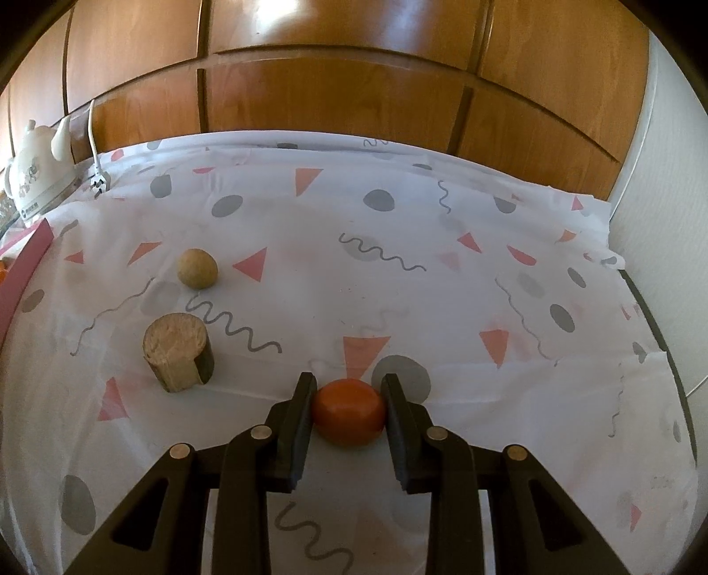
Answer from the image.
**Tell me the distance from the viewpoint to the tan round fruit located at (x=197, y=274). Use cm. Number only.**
14.6

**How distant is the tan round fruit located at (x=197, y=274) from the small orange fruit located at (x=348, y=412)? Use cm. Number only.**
11.9

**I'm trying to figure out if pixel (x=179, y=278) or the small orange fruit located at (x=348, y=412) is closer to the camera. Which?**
small orange fruit located at (x=348, y=412)

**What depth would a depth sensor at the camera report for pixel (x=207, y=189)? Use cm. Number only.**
22.4

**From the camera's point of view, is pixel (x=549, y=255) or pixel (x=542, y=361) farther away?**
pixel (x=549, y=255)

